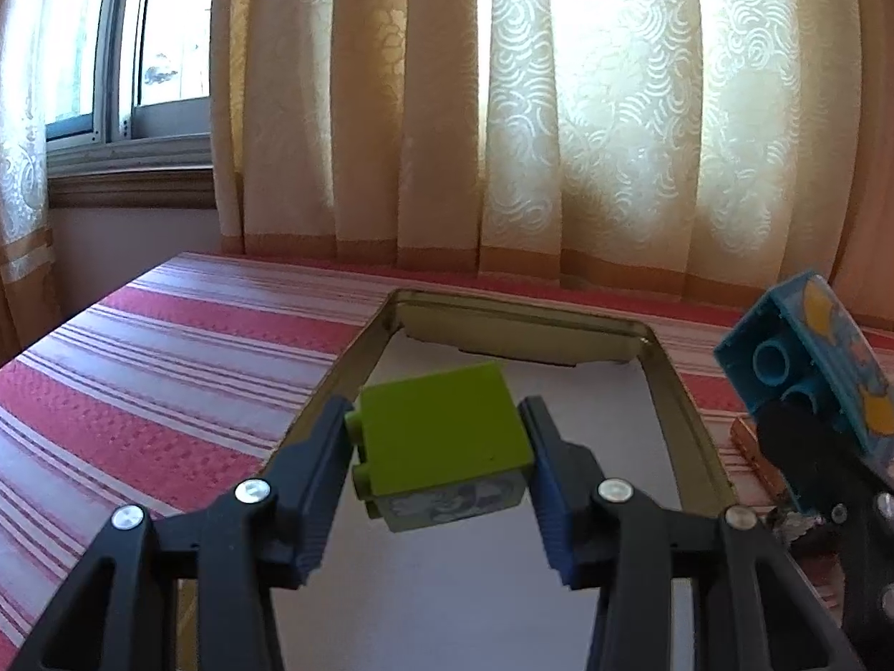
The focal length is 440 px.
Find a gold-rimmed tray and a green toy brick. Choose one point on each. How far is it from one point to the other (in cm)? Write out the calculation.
Gold-rimmed tray: at (683, 416), depth ≈ 21.4 cm
Green toy brick: at (444, 437), depth ≈ 9.9 cm
Offset across the image ≈ 14.4 cm
Depth offset = 21.4 − 9.9 = 11.5 cm
Straight-line distance = √(offset across the image² + depth offset²) = √(14.4² + 11.5²) = 18.4 cm
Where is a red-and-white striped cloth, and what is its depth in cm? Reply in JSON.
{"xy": [111, 402], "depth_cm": 23.6}
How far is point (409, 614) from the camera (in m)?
0.140
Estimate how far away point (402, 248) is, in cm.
49.4
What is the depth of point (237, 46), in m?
0.421
